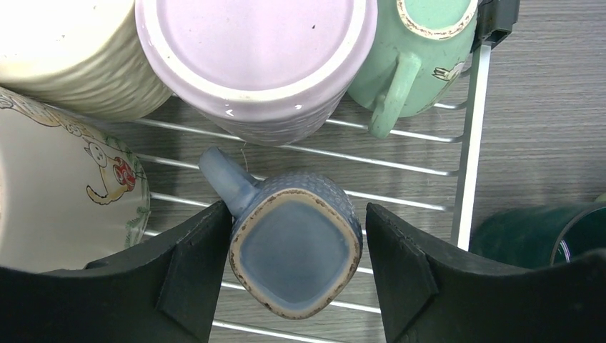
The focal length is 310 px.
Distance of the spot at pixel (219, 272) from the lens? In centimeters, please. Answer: 13 cm
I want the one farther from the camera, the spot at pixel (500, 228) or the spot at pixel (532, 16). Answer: the spot at pixel (532, 16)
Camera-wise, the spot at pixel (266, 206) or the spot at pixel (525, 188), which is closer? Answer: the spot at pixel (266, 206)
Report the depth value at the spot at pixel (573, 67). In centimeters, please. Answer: 26 cm
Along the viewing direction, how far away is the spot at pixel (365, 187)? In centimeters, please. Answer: 25 cm
